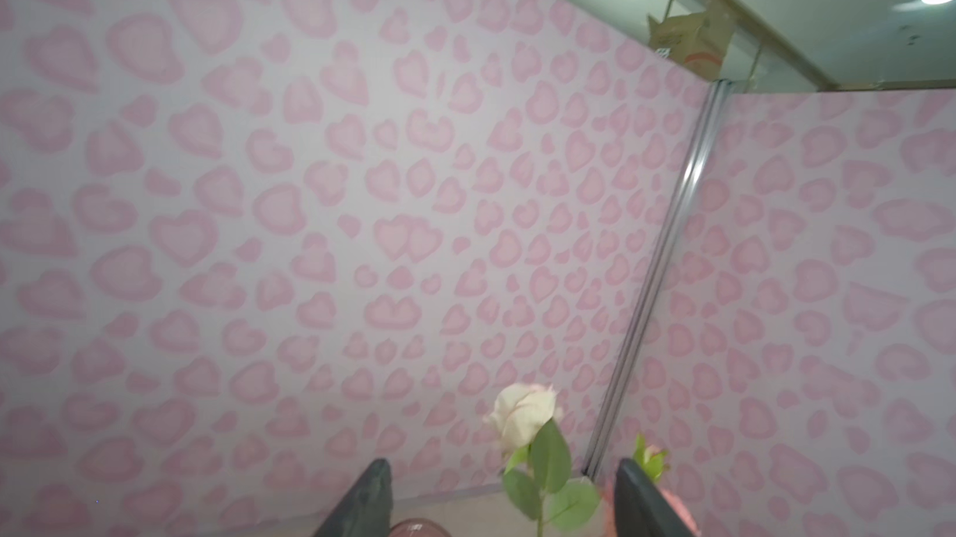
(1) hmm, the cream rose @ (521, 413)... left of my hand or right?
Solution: Right.
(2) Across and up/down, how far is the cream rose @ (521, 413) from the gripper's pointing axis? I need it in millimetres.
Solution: Right 23 mm, then down 209 mm.
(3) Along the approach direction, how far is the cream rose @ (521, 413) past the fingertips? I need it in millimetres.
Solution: Roughly 214 mm.
